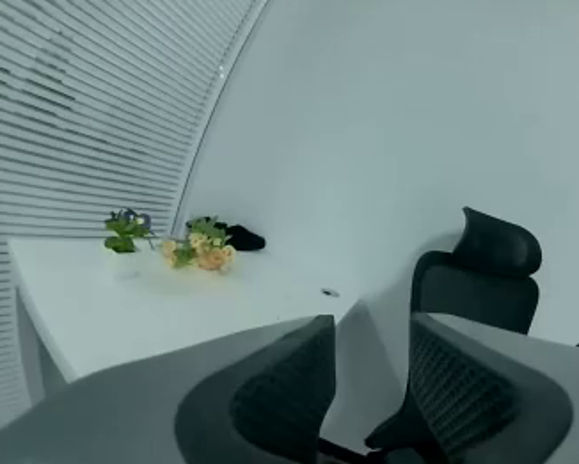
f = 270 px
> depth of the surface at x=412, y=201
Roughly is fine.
Roughly 86 cm.
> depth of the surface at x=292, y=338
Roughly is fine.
Roughly 10 cm.
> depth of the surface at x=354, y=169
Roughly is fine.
Roughly 95 cm.
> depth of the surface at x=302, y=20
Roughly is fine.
Roughly 99 cm.
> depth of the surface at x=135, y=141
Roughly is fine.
Roughly 72 cm.
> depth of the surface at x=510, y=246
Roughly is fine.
Roughly 62 cm.
